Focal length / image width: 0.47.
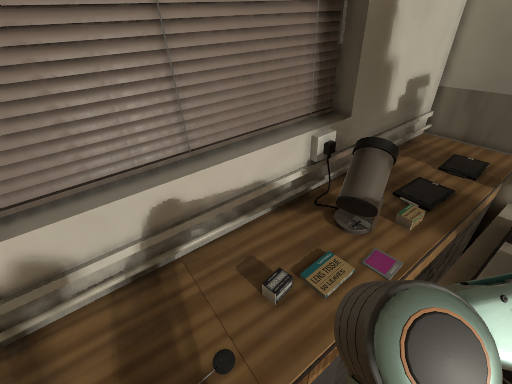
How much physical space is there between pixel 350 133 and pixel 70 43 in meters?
0.806

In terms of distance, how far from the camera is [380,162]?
0.643 meters

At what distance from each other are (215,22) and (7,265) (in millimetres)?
619

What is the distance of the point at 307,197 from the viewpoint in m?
0.866

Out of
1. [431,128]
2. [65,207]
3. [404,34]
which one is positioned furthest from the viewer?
[431,128]

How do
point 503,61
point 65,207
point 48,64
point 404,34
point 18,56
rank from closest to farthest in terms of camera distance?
point 18,56 → point 48,64 → point 65,207 → point 404,34 → point 503,61

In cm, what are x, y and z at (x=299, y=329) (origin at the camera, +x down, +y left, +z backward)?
(27.3, -8.6, -49.8)

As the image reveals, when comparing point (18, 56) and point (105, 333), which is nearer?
point (18, 56)

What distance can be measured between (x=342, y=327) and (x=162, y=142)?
0.525 m

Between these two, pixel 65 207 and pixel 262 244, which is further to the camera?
pixel 262 244

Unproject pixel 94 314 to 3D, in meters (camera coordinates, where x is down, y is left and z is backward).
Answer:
(0.268, 0.353, -0.549)

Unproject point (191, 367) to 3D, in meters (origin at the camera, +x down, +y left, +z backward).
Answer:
(0.317, 0.116, -0.453)

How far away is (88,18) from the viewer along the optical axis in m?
0.422

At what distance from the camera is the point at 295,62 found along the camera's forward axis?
0.711 metres

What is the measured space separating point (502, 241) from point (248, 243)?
852 mm

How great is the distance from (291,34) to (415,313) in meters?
0.699

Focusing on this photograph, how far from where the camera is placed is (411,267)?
23.86 inches

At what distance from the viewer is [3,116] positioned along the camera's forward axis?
16.24 inches

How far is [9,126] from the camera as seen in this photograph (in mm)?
423

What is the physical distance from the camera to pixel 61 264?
0.500 m

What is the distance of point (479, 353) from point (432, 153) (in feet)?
3.722

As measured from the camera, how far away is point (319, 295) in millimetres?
557

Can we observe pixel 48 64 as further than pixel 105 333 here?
No
